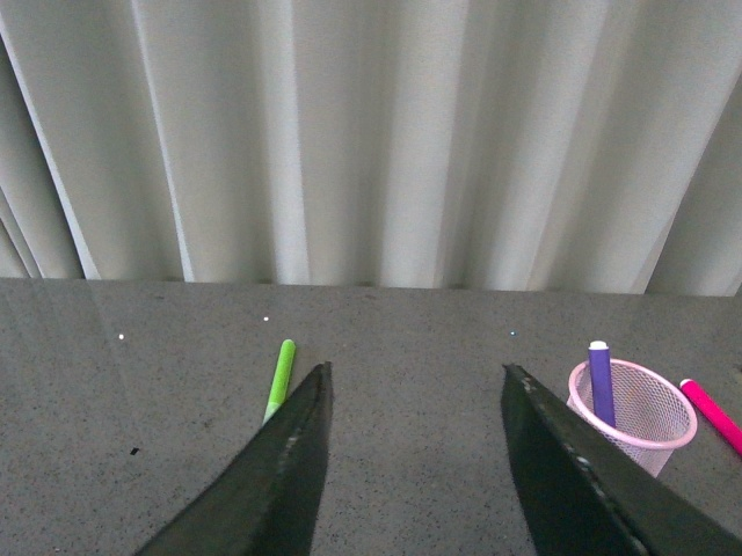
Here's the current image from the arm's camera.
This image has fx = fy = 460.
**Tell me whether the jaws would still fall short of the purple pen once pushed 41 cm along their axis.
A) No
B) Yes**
A

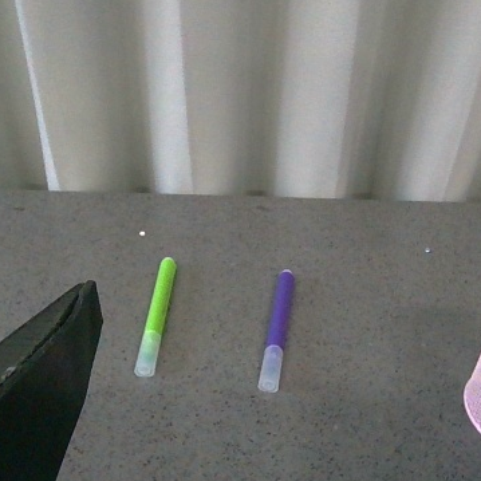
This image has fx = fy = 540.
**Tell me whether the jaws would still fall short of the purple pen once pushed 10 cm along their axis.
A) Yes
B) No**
A

